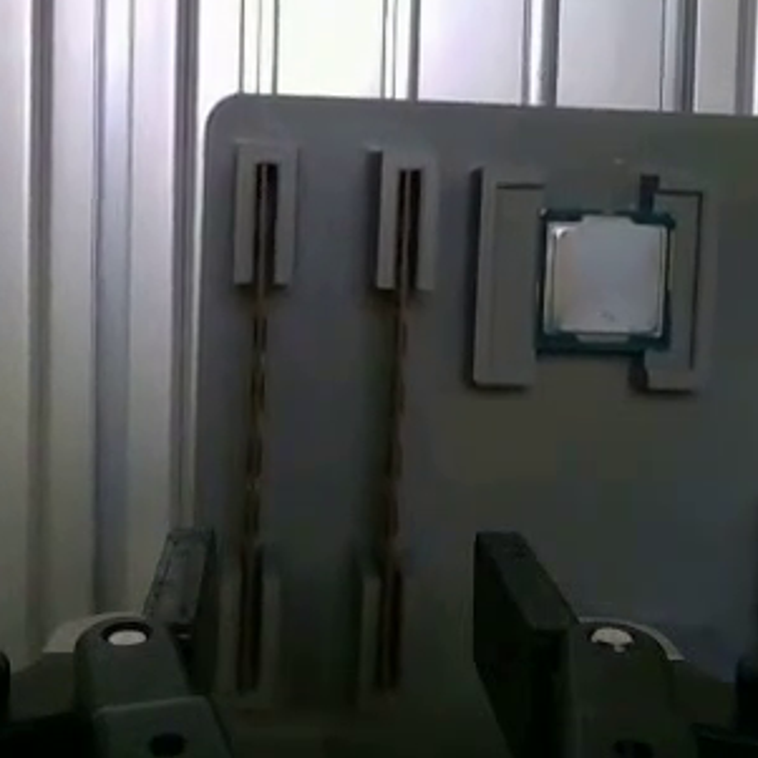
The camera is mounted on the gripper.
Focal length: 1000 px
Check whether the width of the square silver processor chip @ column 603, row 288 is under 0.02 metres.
Nope
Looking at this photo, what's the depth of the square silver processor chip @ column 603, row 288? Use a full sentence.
From where the picture was taken, the square silver processor chip @ column 603, row 288 is about 10.3 inches away.
